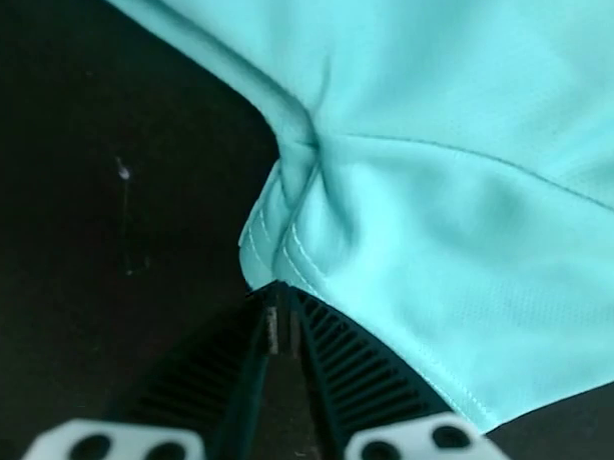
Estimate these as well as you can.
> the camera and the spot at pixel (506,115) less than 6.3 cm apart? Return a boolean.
false
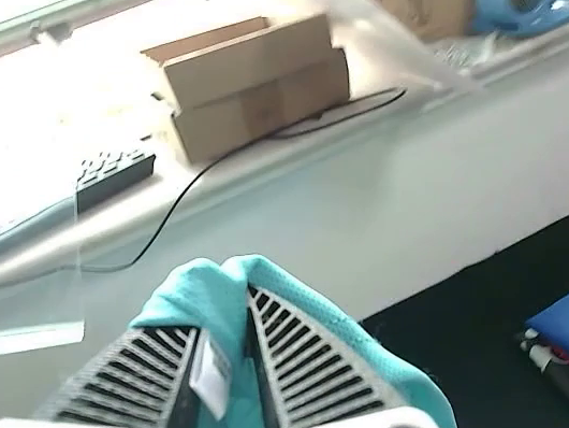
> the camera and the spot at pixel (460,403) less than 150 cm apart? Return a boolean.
true
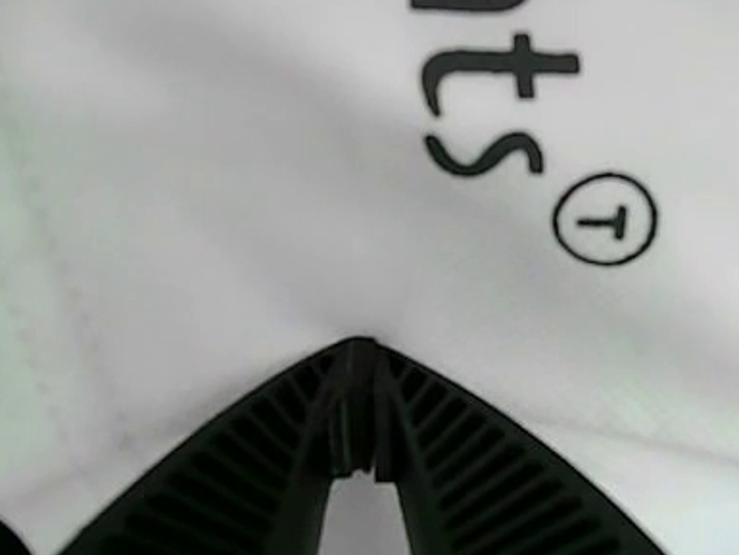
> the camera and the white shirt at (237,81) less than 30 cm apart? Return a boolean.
true
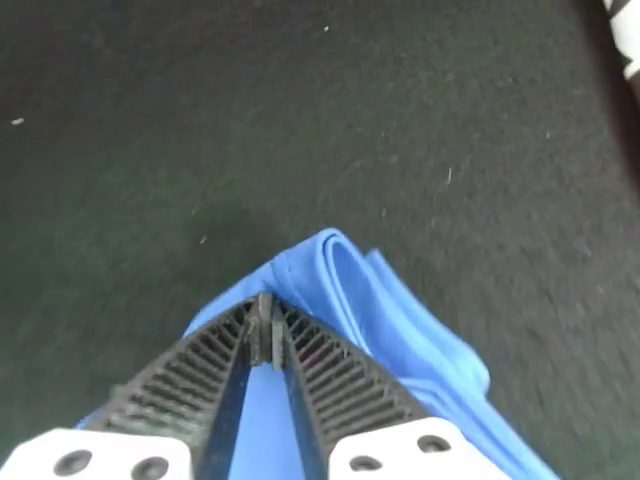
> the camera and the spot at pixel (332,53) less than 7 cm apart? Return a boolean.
false
